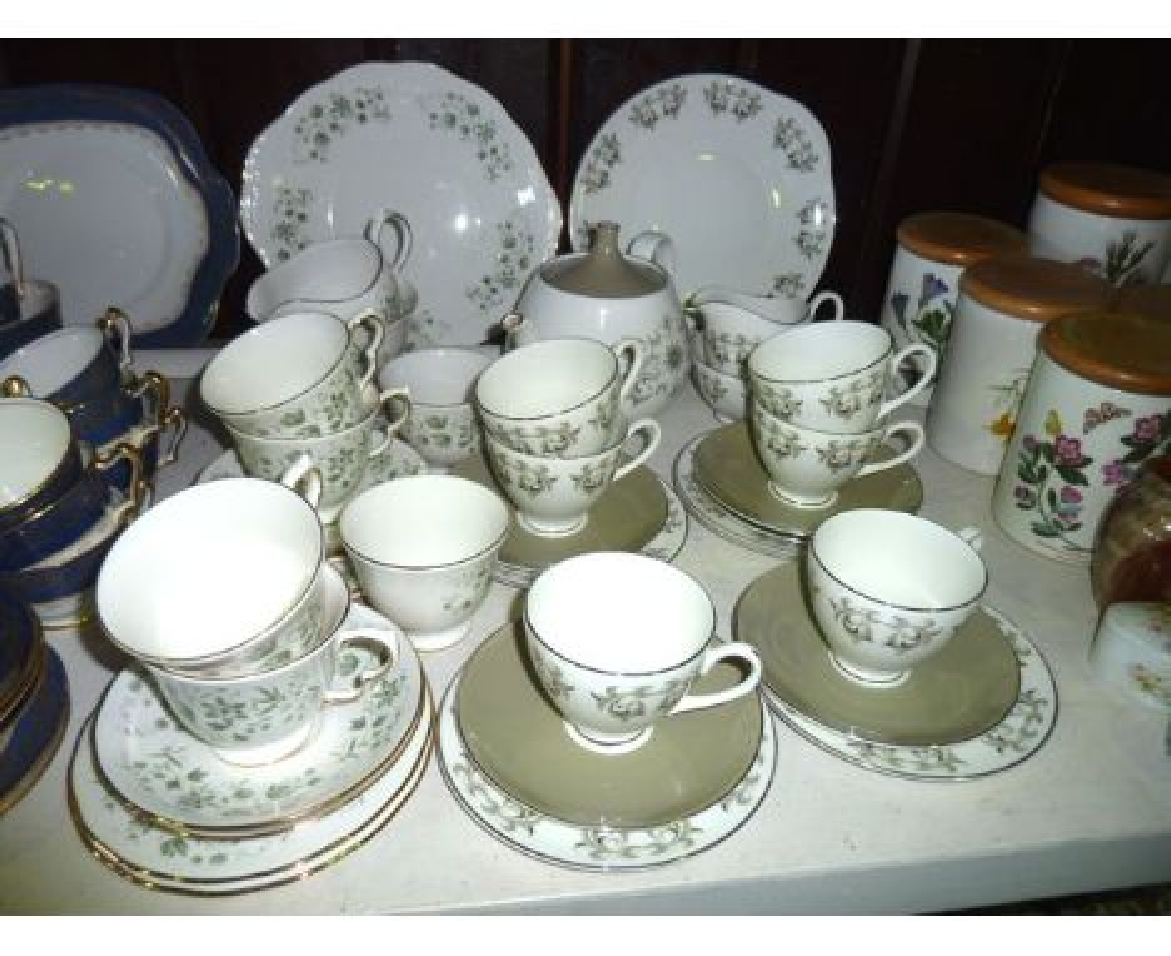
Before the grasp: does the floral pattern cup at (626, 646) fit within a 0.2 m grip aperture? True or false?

True.

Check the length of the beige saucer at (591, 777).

0.133 m.

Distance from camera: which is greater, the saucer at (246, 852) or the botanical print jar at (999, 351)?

The botanical print jar.

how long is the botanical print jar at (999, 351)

0.136 m.

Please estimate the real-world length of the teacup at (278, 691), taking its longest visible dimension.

0.100 m.

